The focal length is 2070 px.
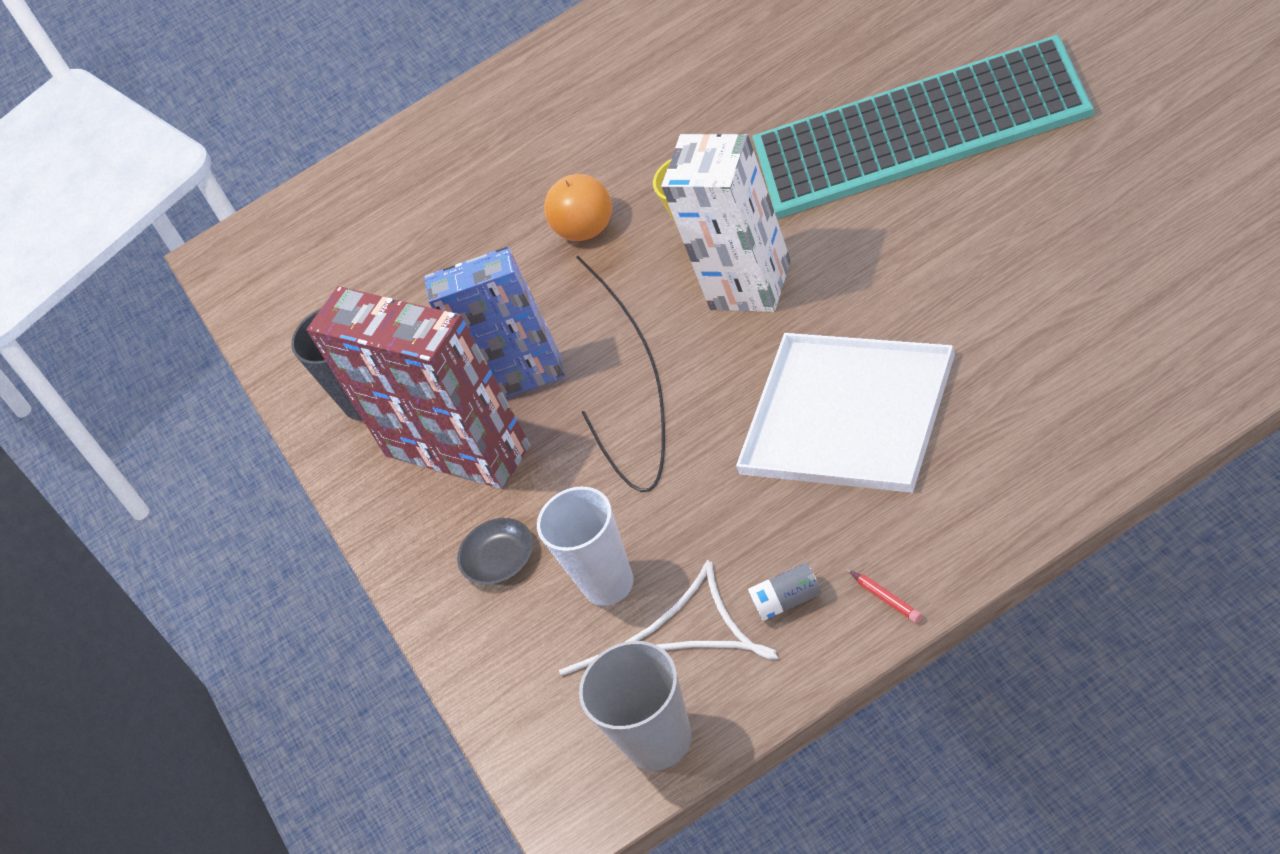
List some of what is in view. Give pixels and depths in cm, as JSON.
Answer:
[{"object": "bowl", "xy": [495, 551], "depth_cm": 208.9}, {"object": "battery", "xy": [785, 591], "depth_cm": 192.7}]

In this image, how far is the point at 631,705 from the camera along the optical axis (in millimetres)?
1903

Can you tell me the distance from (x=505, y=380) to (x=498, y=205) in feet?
0.981

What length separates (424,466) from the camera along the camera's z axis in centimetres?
219.0

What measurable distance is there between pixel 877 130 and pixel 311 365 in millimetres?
671

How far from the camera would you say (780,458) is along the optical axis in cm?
206.0

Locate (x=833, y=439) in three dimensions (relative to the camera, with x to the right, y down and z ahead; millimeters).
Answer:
(192, 12, 2056)

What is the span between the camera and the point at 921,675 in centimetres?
270.9

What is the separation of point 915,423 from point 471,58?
6.380 ft

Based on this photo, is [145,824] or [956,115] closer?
[145,824]

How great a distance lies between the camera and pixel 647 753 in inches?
72.74

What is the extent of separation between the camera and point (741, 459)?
6.757 feet

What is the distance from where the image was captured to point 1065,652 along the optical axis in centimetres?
266.9

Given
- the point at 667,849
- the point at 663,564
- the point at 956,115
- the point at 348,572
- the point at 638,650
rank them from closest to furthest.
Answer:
1. the point at 638,650
2. the point at 663,564
3. the point at 956,115
4. the point at 667,849
5. the point at 348,572

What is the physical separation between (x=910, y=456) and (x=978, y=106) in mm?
466

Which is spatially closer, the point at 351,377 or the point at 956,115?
the point at 351,377

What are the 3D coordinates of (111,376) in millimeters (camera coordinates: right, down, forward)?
(-898, -86, 3517)

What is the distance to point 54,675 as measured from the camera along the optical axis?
2051mm
